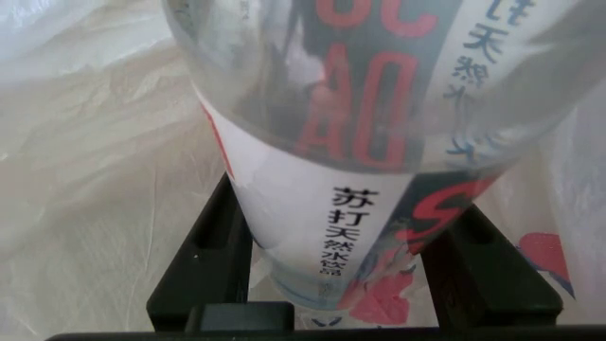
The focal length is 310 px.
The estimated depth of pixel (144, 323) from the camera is 158 millimetres.
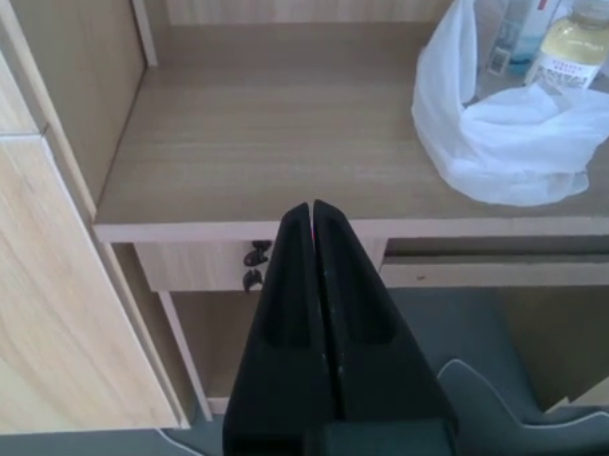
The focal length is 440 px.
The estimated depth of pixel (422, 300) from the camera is 1138 millimetres.
